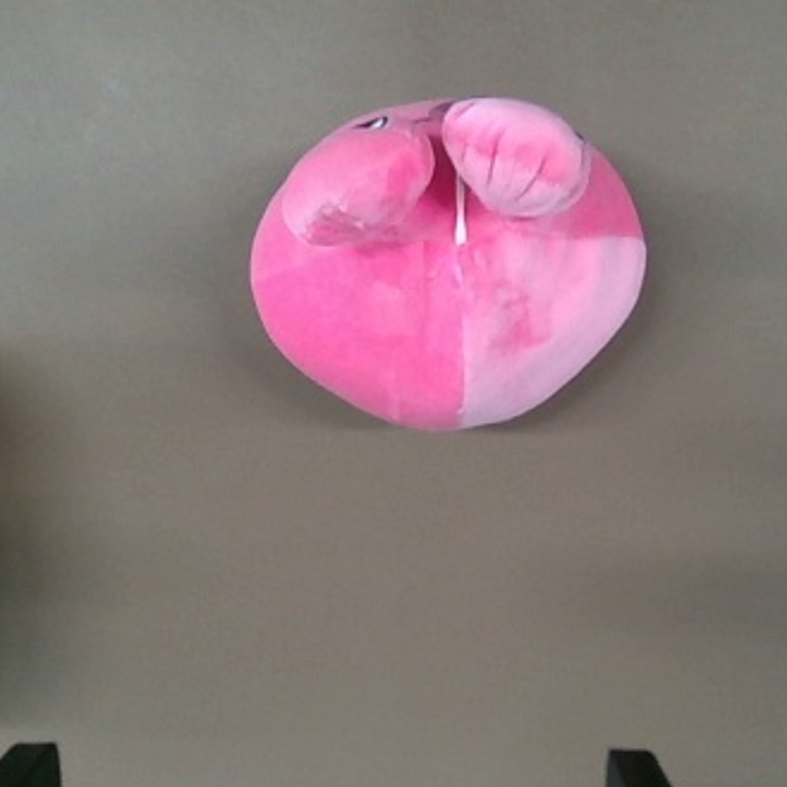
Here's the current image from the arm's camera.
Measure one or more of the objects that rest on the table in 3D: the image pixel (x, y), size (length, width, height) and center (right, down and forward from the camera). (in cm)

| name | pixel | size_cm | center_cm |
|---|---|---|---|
| pink plush toy | [448, 264] | [15.5, 14.0, 18.2] | [2.6, -5.6, 42.5] |

